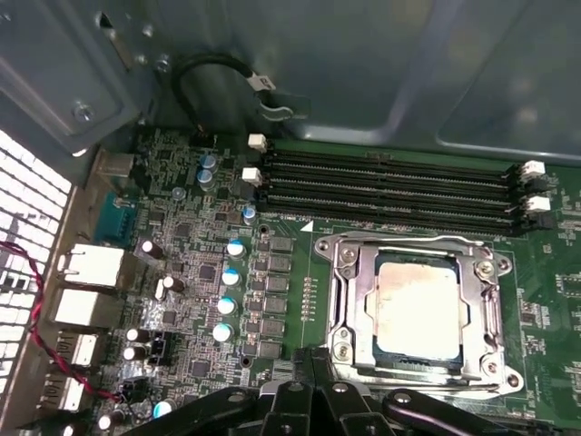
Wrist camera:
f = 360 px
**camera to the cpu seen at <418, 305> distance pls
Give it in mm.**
173

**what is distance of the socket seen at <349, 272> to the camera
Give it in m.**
0.183

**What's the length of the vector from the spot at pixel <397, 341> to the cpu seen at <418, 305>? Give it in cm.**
2.0

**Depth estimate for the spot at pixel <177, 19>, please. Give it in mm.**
144

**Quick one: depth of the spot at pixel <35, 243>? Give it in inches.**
5.6

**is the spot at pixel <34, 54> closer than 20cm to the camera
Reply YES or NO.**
YES

